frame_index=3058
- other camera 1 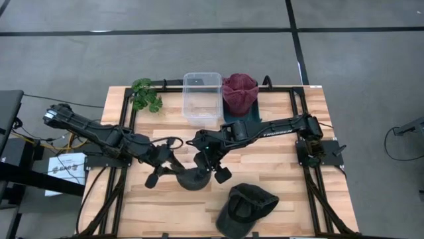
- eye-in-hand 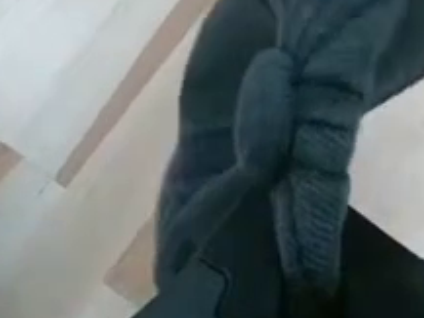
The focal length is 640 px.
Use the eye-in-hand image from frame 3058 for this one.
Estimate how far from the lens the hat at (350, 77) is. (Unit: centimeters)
approximately 9.1 centimeters
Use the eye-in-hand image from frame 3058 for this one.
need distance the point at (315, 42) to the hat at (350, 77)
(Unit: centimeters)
approximately 0.7 centimeters
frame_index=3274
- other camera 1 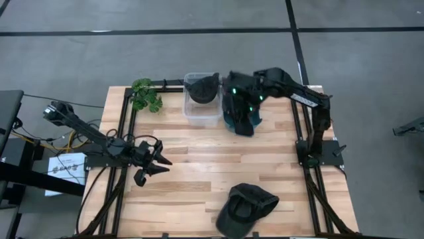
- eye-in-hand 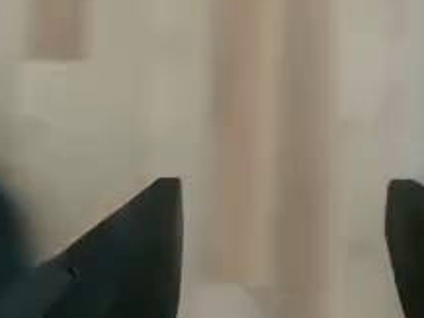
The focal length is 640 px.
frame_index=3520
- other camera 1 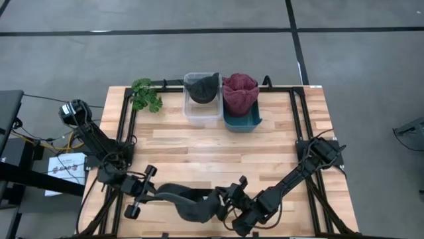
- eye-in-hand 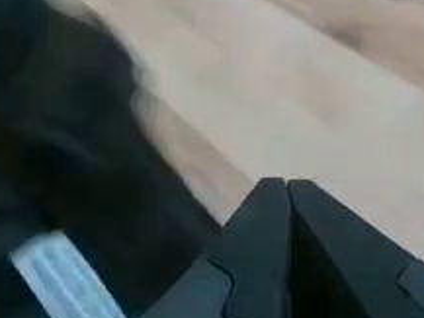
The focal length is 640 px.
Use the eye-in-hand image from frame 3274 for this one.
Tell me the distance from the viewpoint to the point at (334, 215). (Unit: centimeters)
approximately 41.4 centimeters
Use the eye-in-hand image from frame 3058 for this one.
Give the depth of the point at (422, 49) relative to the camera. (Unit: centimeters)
approximately 9.9 centimeters
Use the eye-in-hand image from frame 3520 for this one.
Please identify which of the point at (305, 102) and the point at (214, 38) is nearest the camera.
the point at (305, 102)
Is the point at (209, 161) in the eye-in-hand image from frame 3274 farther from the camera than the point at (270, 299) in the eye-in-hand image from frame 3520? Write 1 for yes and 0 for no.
1
